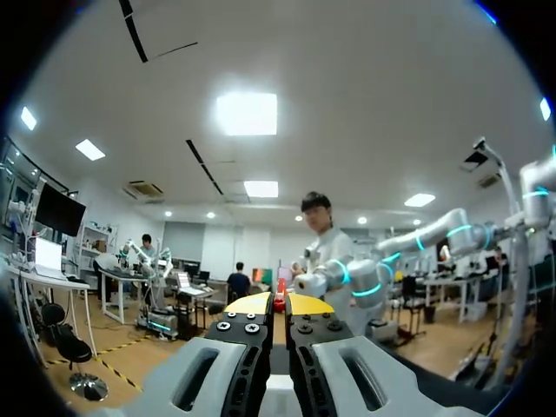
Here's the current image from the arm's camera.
Input: What's the depth of the spot at pixel 190,324 in this frame? Use metres. Digits only.
Output: 2.32
Input: Along the viewing direction, how far away is the spot at pixel 206,231? Use metres. Digits only.
Output: 5.43
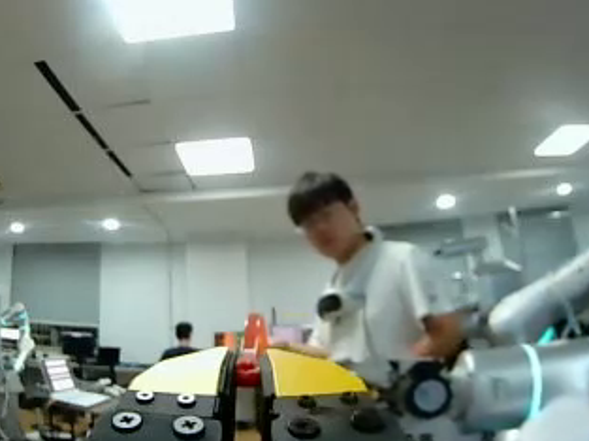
Input: What's the depth of the spot at pixel 416,68 in this frame? Use metres. Digits only.
Output: 2.37
Input: Along the viewing direction, how far away is the spot at pixel 266,97? Use metres. Digits only.
Output: 2.55
